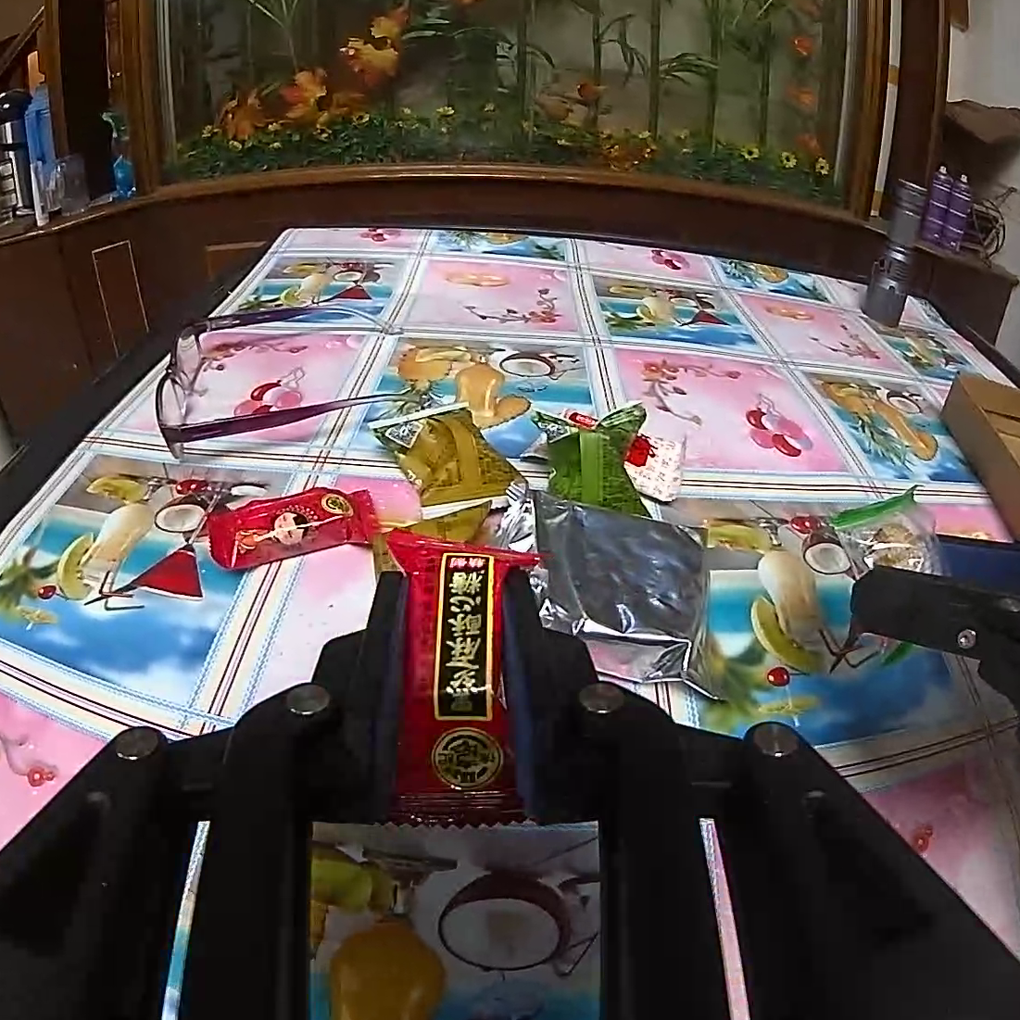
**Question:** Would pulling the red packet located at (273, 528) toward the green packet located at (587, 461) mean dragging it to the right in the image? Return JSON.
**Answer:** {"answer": "yes"}

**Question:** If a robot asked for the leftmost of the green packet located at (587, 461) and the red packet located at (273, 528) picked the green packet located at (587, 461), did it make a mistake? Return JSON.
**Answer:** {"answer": "yes"}

